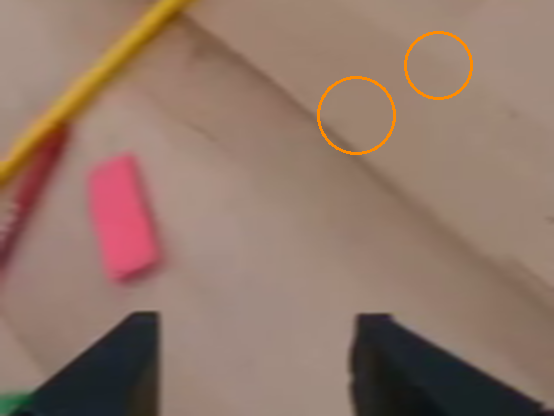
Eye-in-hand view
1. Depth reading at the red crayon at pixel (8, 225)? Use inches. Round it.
12 inches
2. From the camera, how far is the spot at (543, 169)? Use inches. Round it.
10 inches
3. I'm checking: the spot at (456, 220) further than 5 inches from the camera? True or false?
True
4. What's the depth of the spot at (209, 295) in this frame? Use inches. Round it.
10 inches
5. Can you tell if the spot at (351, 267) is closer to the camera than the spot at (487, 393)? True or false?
False
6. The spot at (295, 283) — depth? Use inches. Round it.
10 inches
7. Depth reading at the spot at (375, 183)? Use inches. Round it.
10 inches
